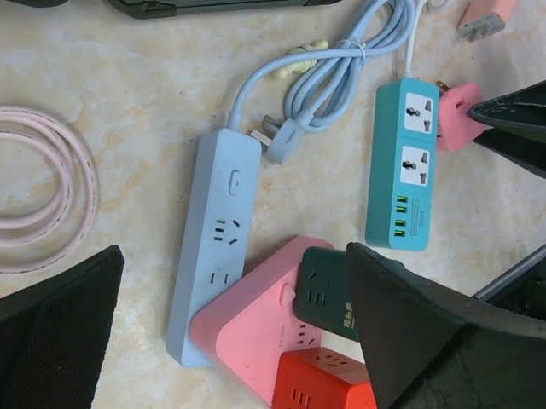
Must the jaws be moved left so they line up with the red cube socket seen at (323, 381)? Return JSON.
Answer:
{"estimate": false}
